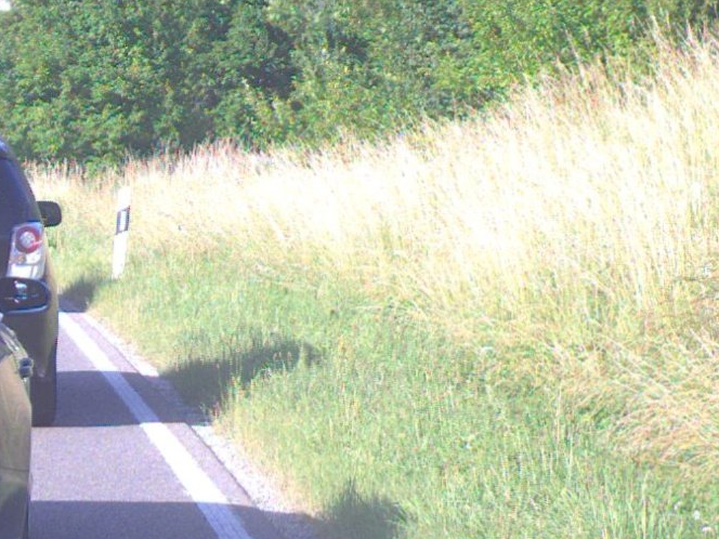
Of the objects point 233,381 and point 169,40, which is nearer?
point 233,381

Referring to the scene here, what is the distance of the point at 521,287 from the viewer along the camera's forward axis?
75.5 feet

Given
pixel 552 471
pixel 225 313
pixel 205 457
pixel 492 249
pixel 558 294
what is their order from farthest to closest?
pixel 225 313 → pixel 492 249 → pixel 558 294 → pixel 205 457 → pixel 552 471

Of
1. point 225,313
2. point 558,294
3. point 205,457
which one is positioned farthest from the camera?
point 225,313

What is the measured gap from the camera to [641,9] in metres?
38.4

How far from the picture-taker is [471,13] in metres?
44.9

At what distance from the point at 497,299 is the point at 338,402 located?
3.85m

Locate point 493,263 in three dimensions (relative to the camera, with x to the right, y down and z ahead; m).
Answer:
(0.91, -0.04, 25.41)

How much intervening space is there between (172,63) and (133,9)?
1.46 meters

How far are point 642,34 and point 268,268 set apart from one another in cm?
628

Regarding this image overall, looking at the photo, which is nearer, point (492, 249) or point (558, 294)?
point (558, 294)

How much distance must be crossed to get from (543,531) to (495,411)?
16.9 ft

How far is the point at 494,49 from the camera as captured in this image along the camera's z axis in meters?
44.8

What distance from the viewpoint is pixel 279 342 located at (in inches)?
1012

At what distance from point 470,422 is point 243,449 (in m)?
2.09

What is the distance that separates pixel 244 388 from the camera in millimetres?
22029

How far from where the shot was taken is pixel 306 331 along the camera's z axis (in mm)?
25719

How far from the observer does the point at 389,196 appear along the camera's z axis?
3097cm

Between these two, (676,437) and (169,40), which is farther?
(169,40)

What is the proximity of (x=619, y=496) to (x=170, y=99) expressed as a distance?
214ft

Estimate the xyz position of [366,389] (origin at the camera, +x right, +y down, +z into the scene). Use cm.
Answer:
(3, 59, 1839)

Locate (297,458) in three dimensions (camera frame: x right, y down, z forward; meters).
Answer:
(-0.29, 0.89, 17.61)

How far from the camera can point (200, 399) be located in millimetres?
22885
